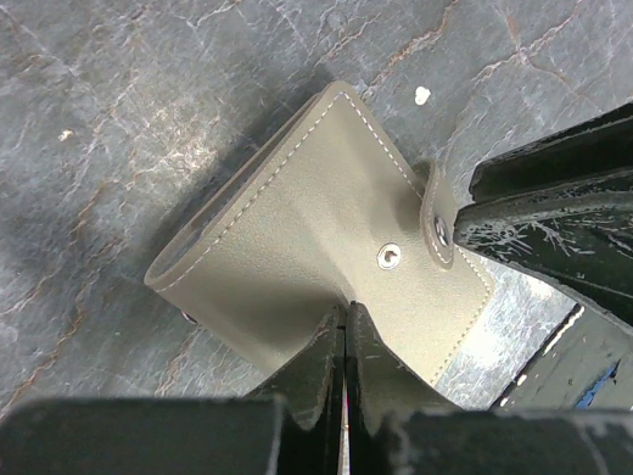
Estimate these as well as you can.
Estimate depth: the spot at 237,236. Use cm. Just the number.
12.5
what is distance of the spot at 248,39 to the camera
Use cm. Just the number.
13.6
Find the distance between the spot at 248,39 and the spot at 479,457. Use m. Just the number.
0.129
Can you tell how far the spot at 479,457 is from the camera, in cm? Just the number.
3.0
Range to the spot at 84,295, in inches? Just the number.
5.0
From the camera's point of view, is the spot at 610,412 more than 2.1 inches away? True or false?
False.
